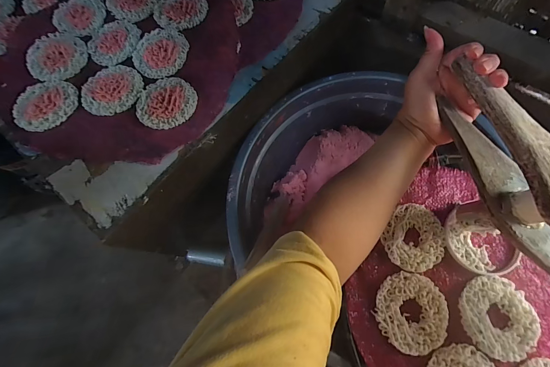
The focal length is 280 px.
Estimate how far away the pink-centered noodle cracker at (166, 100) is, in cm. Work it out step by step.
Edges: (136, 103), (197, 103)
True size ≈ 8.3 cm
Apparent size = 197 - 136 = 61 px
Depth = focal length * true size / apparent size = 280 * 8.3 / 61 = 38.1 cm
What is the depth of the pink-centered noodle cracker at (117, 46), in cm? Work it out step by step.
Edges: (95, 62), (134, 24)
True size ≈ 8.3 cm
Apparent size = sqrt((134 - 95)^2 + (62 - 24)^2) = 54 px
Depth = focal length * true size / apparent size = 280 * 8.3 / 54 = 43.0 cm
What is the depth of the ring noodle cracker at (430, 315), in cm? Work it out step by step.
Edges: (410, 273), (410, 355)
True size ≈ 9.4 cm
Apparent size = 355 - 273 = 82 px
Depth = focal length * true size / apparent size = 280 * 9.4 / 82 = 32.1 cm
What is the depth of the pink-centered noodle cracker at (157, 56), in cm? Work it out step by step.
Edges: (132, 53), (187, 53)
True size ≈ 8.0 cm
Apparent size = 187 - 132 = 55 px
Depth = focal length * true size / apparent size = 280 * 8.0 / 55 = 40.7 cm
